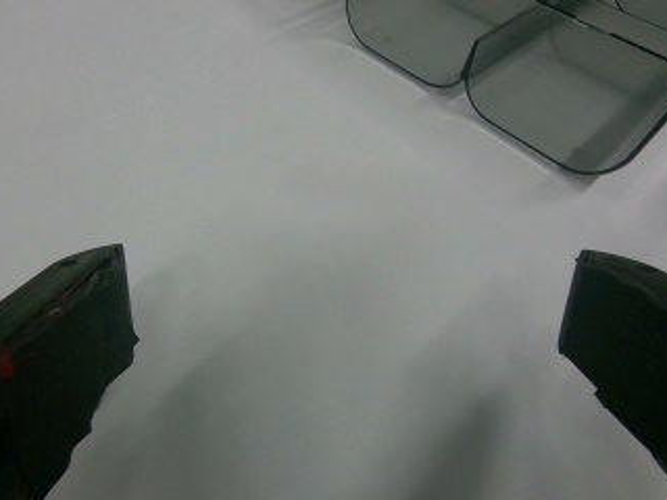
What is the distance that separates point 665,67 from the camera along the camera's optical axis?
199 millimetres

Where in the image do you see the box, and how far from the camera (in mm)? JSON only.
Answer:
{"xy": [538, 84], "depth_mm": 185}

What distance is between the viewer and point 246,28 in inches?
7.73

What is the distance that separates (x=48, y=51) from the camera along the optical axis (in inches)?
7.02

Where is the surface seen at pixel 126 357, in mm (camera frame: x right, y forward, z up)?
(-40, 85, -21)

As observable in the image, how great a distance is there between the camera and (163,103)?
6.52 inches

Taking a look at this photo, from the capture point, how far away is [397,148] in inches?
6.35

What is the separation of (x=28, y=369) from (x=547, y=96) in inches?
7.46

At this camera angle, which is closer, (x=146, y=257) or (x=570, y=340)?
(x=570, y=340)

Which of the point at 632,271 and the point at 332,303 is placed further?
the point at 332,303

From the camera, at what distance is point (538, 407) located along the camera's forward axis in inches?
4.52

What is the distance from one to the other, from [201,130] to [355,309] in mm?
86

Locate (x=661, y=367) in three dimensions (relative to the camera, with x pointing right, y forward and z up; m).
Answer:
(0.051, 0.073, -0.018)

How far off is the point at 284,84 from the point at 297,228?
2.75 inches

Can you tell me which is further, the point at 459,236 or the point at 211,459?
the point at 459,236

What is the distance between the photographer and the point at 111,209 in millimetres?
137

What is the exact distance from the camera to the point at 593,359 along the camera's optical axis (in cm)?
8.6

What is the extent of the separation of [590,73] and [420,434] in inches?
6.54
